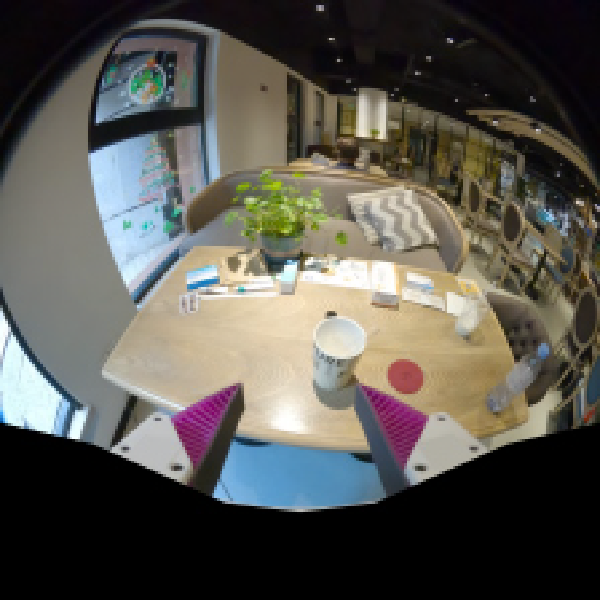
How far away does the plant at column 277, row 210 sit from the point where this was shot (centimeters)?
64.9
Relative to the camera, is the grey sofa at column 451, row 239 nearer than the pale wooden table at column 188, row 344?
no
Is it the surface at column 470, row 207 or the surface at column 282, row 127 that's closer to the camera?
surface at column 470, row 207
Is the distance from the camera to the surface at column 274, row 269 smaller than the distance from the camera to the surface at column 459, row 242?
yes
Let me know the depth of the surface at column 135, row 266. (in centimeters)
115.8
